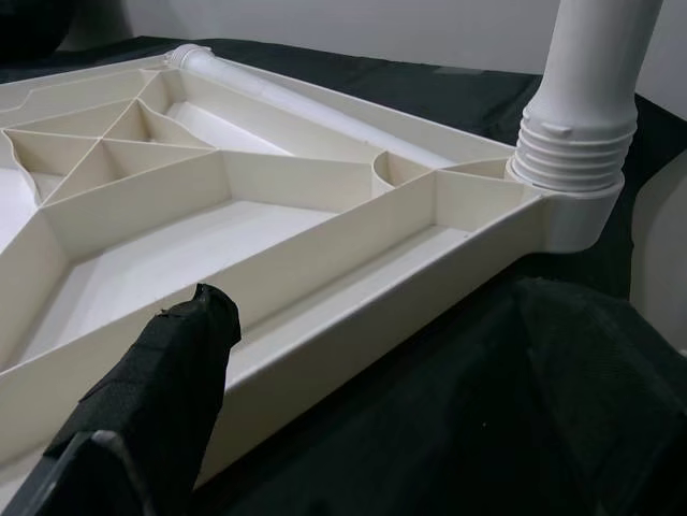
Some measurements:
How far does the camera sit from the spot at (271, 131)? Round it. Approx. 0.35 m.
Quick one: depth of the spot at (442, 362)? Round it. Approx. 0.17 m.
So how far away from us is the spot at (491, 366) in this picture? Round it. Approx. 0.17 m.
